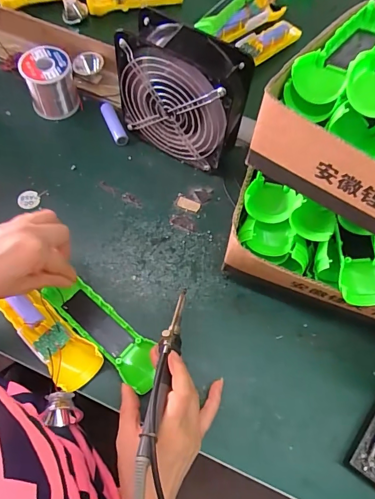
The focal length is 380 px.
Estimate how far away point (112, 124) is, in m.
0.540
